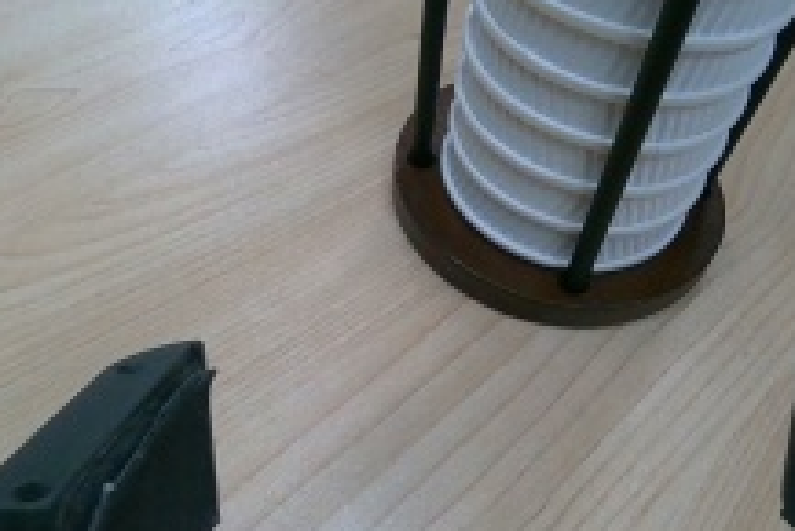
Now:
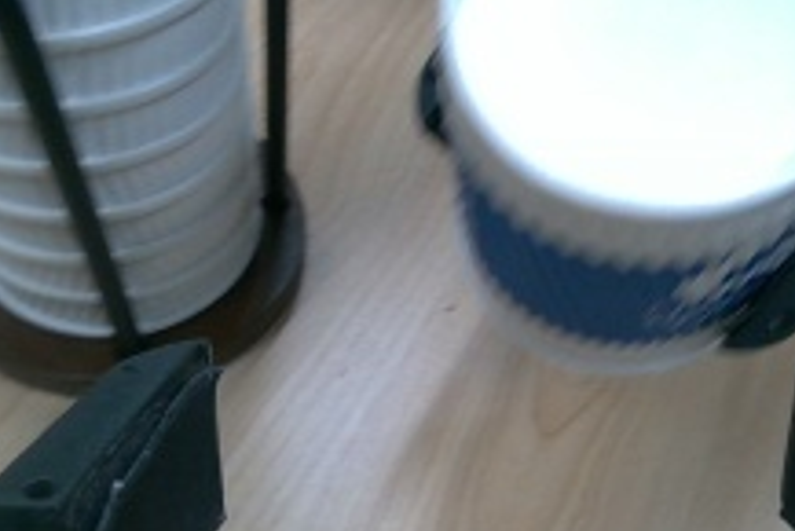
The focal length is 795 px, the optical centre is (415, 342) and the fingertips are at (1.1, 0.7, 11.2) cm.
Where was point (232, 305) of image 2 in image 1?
[664, 265]
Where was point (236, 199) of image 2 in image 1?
[709, 164]
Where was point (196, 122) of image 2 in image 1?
[737, 82]
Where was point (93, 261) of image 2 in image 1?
[598, 192]
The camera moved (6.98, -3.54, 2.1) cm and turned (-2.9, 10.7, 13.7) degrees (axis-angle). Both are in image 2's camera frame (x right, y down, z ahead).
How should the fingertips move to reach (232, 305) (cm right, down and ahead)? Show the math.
Match in image 1: (664, 265)
Lens distortion: small
Corrected for the turn = (664, 265) rotated by (2.9, -10.7, -13.7) degrees = (482, 190)
Parallax in x = 482 - 232 = 250 px
Pixels from centre = 482 - 415 = 67 px
Depth = (focal length * move right - pixels from centre * move ahead) / parallax = (795 * 6.98 - 67 * 2.1) / 250 = (5549.1 - 140.7) / 250 = 5408.4 / 250 = 21.6 cm
Right of the camera = (x - centre x) * depth / focal length = (232 - 415) * 21.6 / 795 = -5.0 cm
Down from the camera = (y - centre y) * depth / focal length = (305 - 342) * 21.6 / 795 = -1.0 cm
Offset = (right, down, depth) - fingertips = (-5.0, -1.0, 21.6) - (1.1, 0.7, 11.2) = (-6.1, -1.7, 10.4) cm
Between the fingers? no
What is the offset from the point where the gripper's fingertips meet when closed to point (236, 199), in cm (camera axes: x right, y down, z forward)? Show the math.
Match in image 1: (709, 164)
Lens distortion: small
Corrected for the turn = (709, 164) rotated by (2.9, -10.7, -13.7) degrees = (501, 85)
Parallax in x = 501 - 236 = 265 px
Pixels from centre = 501 - 415 = 86 px
Depth = (focal length * move right - pixels from centre * move ahead) / parallax = (795 * 6.98 - 86 * 2.1) / 265 = (5549.1 - 180.6) / 265 = 5368.5 / 265 = 20.3 cm
Right of the camera = (x - centre x) * depth / focal length = (236 - 415) * 20.3 / 795 = -4.6 cm
Down from the camera = (y - centre y) * depth / focal length = (199 - 342) * 20.3 / 795 = -3.7 cm
Offset = (right, down, depth) - fingertips = (-4.6, -3.7, 20.3) - (1.1, 0.7, 11.2) = (-5.7, -4.4, 9.1) cm
Between the fingers? no
